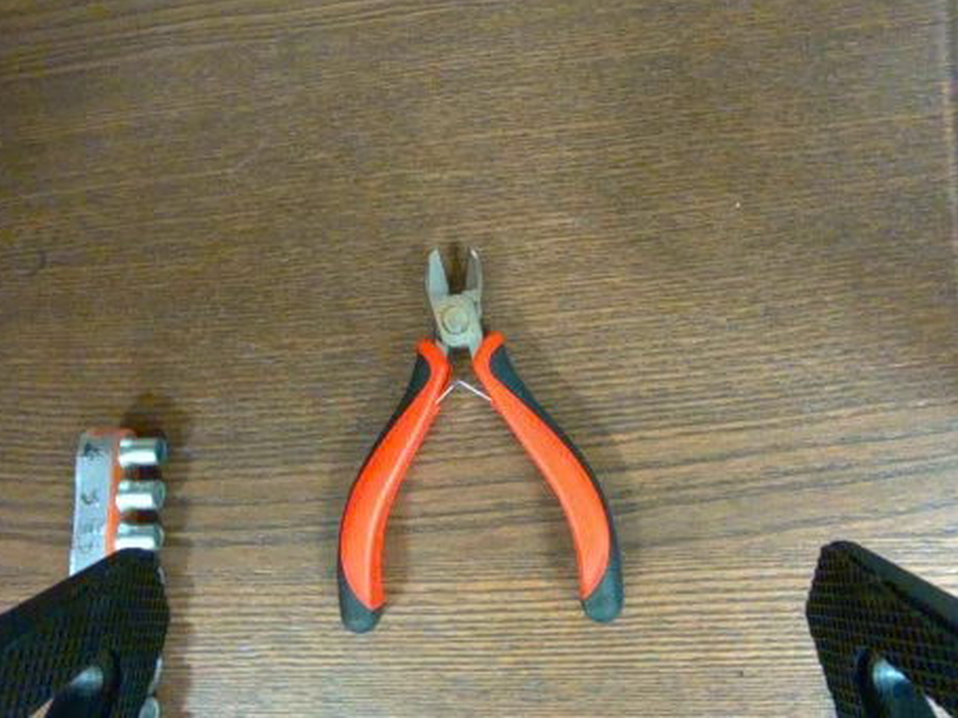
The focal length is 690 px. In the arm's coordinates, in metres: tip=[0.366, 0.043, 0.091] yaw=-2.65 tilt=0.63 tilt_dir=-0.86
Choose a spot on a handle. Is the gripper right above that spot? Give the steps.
Handle: pixel (563, 466)
Where the gripper would land: (545, 517)
Gap right in the picture ≈ 0.007 m
Gap up in the picture ≈ 0.015 m
Picture right, in the arm's axes = (cos(yaw), sin(yaw)) = (cos(-2.65), sin(-2.65)) = (-0.882, -0.472)
Picture up, in the arm's axes = (-sin(yaw), cos(yaw)) = (0.472, -0.882)
Move = gap right * picture right + gap up * picture up = 0.007 * (-0.882, -0.472) + 0.015 * (0.472, -0.882) = (0.001, -0.017) m
Target = tip + move = (0.366, 0.043) + (0.001, -0.017) = (0.367, 0.026) m
Distance to move = sqrt(0.001^2 + (-0.017)^2) = 0.017 m
Lined up (within 0.02 m)? 0.017 < 0.02, so yes
